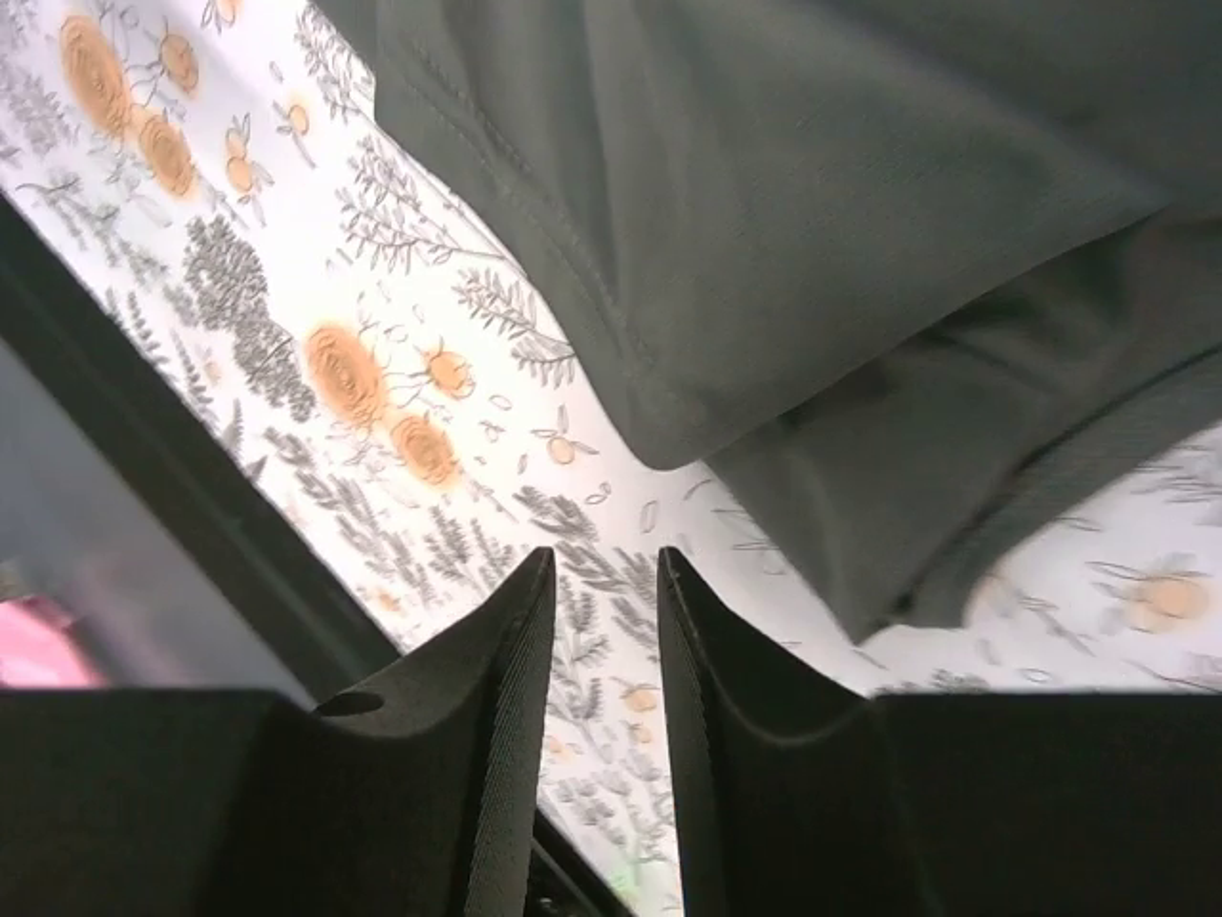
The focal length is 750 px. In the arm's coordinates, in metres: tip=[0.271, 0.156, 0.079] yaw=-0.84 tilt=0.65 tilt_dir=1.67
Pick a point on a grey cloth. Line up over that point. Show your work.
Grey cloth: at (863, 256)
Spot straight below the gripper: (701, 470)
Error right in the image ~ 0.031 m
Error up in the image ~ 0.056 m
Image right, in the arm's axes = (cos(yaw), sin(yaw)) = (cos(-0.84), sin(-0.84)) = (0.667, -0.745)
Image up, in the arm's axes = (-sin(yaw), cos(yaw)) = (0.745, 0.667)
Move = error right * image right + error up * image up = 0.031 * (0.667, -0.745) + 0.056 * (0.745, 0.667) = (0.062, 0.014) m
Target = tip + move = (0.271, 0.156) + (0.062, 0.014) = (0.333, 0.170) m
Length of the move = sqrt(0.062**2 + 0.014**2) = 0.064 m
Lined up before the move (within 0.02 m)? 0.064 >= 0.02, so no
